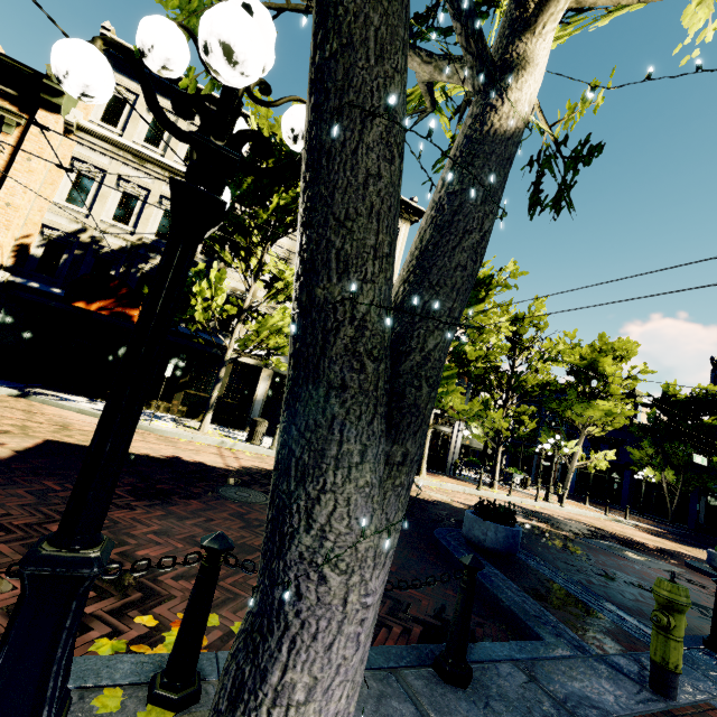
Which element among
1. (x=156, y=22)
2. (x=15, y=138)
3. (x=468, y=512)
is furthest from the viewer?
(x=15, y=138)

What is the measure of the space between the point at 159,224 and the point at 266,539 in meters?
17.7

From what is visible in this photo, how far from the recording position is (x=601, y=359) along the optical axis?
19406 mm

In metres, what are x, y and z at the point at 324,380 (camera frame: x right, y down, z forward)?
(-0.11, 0.07, 1.15)

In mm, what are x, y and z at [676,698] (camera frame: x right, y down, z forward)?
(2843, 3044, 3209)

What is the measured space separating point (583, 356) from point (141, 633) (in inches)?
914

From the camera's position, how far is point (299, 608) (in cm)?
111

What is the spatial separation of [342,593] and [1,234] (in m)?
17.8

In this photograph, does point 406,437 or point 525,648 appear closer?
point 406,437

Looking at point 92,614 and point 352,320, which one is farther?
point 92,614

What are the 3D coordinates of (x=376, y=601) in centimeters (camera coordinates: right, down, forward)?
(6, 82, 121)

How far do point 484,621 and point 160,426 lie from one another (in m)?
10.5

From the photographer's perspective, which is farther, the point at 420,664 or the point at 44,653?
the point at 420,664

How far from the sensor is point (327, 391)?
115 centimetres

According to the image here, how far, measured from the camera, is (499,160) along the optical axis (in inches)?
70.2

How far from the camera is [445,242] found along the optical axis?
1.65m

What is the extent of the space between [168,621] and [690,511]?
40.2m

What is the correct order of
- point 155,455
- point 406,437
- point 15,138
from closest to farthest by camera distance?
point 406,437, point 155,455, point 15,138

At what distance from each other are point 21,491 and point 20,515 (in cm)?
82

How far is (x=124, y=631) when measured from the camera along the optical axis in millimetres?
2562

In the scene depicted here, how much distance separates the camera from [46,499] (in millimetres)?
4395

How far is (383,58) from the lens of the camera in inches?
45.3

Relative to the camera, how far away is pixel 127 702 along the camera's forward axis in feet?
6.13
